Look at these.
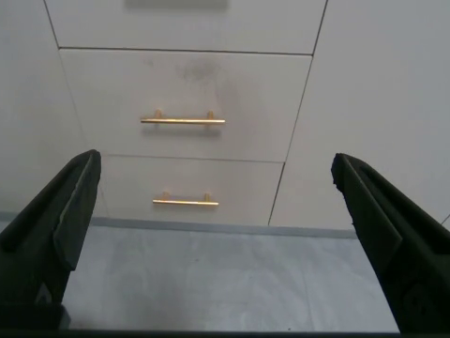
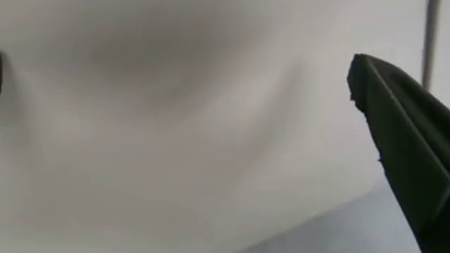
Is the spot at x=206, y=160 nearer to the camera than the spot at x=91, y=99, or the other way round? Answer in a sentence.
Of the two, the spot at x=91, y=99 and the spot at x=206, y=160, the one nearest the camera is the spot at x=91, y=99.
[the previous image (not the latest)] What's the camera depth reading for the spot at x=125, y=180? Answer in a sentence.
The depth of the spot at x=125, y=180 is 69.3 centimetres.
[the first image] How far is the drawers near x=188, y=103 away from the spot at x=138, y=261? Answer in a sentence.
The direct distance between the drawers near x=188, y=103 and the spot at x=138, y=261 works out to 43.4 centimetres.
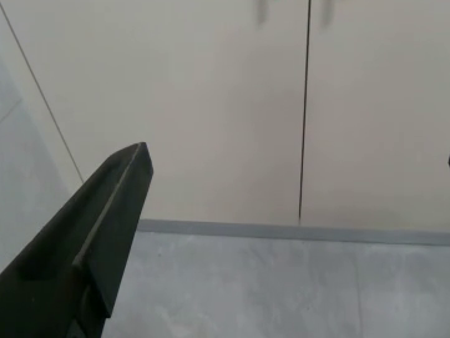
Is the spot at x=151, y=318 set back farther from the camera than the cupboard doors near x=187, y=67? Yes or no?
Yes.
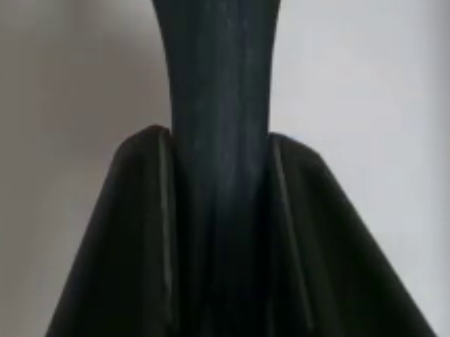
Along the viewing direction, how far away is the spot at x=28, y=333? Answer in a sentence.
The spot at x=28, y=333 is at a depth of 22.2 centimetres.
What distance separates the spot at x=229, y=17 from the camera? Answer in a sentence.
In camera coordinates, the spot at x=229, y=17 has a depth of 13.1 centimetres.
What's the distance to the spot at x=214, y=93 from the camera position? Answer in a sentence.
The distance from the camera to the spot at x=214, y=93 comes out to 12.7 centimetres.
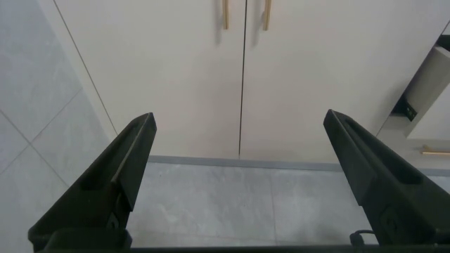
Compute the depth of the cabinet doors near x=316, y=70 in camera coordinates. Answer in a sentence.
The cabinet doors near x=316, y=70 sit 53.6 centimetres from the camera.
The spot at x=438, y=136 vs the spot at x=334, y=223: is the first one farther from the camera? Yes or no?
No.
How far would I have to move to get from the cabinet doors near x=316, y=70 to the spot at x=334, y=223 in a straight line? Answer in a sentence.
A straight line from the cabinet doors near x=316, y=70 to the spot at x=334, y=223 would be 50.2 centimetres long.
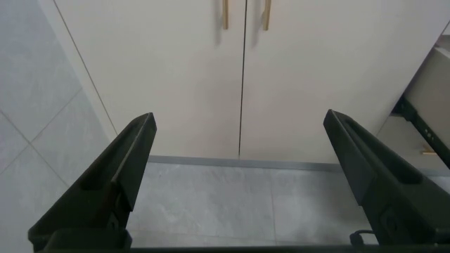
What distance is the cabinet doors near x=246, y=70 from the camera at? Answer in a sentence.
The camera is separated from the cabinet doors near x=246, y=70 by 54.7 centimetres.
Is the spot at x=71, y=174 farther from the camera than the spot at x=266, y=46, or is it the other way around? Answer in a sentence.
Of the spot at x=71, y=174 and the spot at x=266, y=46, the more remote from the camera is the spot at x=71, y=174.
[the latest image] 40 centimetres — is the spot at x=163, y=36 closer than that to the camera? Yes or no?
No.
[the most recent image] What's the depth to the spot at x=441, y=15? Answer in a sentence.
The distance between the lens and the spot at x=441, y=15 is 44.1 centimetres.
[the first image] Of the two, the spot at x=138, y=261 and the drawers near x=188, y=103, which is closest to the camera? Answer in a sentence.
The spot at x=138, y=261 and the drawers near x=188, y=103 differ in depth, and the closer of them is the drawers near x=188, y=103.
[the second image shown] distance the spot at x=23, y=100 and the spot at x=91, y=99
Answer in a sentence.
The distance of the spot at x=23, y=100 from the spot at x=91, y=99 is about 2.3 centimetres.
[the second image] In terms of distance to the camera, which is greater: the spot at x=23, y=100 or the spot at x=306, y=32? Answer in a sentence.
Looking at the spot at x=23, y=100 and the spot at x=306, y=32, the one further back is the spot at x=306, y=32.
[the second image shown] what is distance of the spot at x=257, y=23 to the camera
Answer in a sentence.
The distance from the camera to the spot at x=257, y=23 is 15.1 centimetres.
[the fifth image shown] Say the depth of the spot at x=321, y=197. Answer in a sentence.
The range from the camera to the spot at x=321, y=197 is 79.1 centimetres.
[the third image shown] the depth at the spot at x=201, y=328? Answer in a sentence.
The camera depth at the spot at x=201, y=328 is 75.7 centimetres.
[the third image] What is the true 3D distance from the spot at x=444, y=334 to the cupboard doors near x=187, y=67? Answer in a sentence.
The cupboard doors near x=187, y=67 lie at a distance from the spot at x=444, y=334 of about 64.3 centimetres.
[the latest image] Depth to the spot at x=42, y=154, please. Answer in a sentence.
The camera depth at the spot at x=42, y=154 is 50.9 centimetres.
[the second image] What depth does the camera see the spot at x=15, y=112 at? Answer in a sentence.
As far as I can tell, the spot at x=15, y=112 is 13.9 centimetres from the camera.
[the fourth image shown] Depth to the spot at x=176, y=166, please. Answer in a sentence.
The distance from the camera to the spot at x=176, y=166 comes out to 12.7 centimetres.
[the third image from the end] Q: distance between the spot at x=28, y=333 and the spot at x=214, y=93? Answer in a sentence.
Going straight from the spot at x=28, y=333 to the spot at x=214, y=93 covers 13.2 centimetres.
